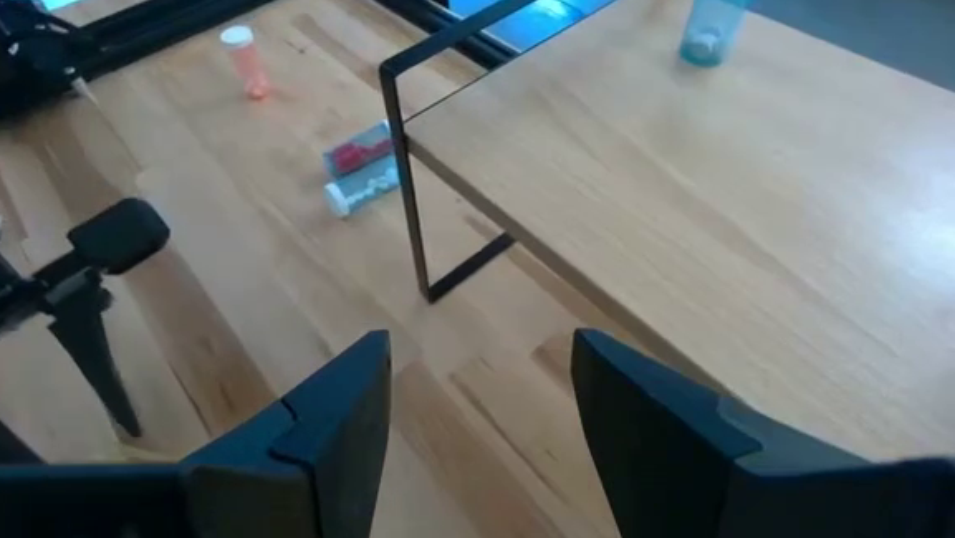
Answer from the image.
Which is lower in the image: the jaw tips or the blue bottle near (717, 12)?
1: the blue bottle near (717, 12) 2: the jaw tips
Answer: 2: the jaw tips
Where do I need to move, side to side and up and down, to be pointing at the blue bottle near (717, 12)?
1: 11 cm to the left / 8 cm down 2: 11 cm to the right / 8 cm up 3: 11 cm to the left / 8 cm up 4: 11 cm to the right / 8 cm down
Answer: 2: 11 cm to the right / 8 cm up
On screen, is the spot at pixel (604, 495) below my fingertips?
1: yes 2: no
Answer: 1: yes
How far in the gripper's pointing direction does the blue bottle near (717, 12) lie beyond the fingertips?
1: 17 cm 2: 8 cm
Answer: 1: 17 cm
